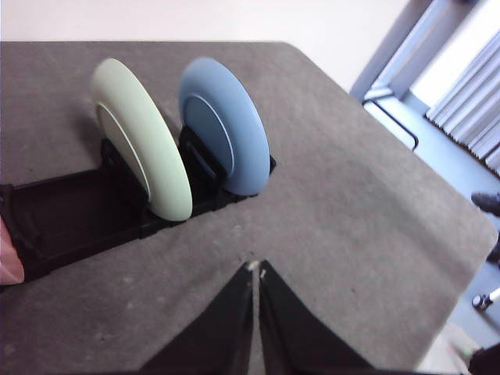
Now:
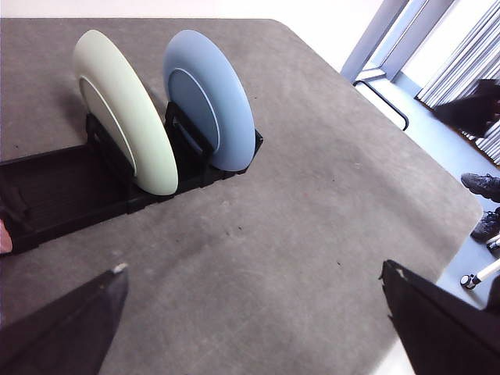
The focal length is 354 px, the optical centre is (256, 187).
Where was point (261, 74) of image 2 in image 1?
[272, 96]
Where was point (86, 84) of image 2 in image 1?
[103, 111]
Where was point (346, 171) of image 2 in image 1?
[359, 194]
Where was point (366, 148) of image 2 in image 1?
[378, 170]
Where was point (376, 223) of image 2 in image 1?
[391, 248]
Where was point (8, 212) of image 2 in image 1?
[21, 239]
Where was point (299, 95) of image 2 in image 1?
[310, 117]
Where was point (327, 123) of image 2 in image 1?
[339, 145]
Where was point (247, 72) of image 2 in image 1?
[258, 94]
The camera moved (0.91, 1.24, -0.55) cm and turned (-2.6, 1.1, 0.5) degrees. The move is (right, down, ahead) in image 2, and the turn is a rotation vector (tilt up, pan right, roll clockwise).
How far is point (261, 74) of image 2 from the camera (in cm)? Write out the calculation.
Match in image 1: (272, 96)
Lens distortion: small
Without the rotation = (272, 96) rotated by (2.6, -1.1, -0.5) degrees = (264, 79)
Parallax in y = 79 - 74 = 5 px, too small to triangulate
Depth by eye: about 84.0 cm
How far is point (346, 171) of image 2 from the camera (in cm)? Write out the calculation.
Match in image 1: (359, 194)
Lens distortion: small
Without the rotation = (359, 194) rotated by (2.6, -1.1, -0.5) degrees = (352, 177)
Parallax in x = 352 - 346 = 6 px, too small to triangulate
Depth by eye: about 72.4 cm
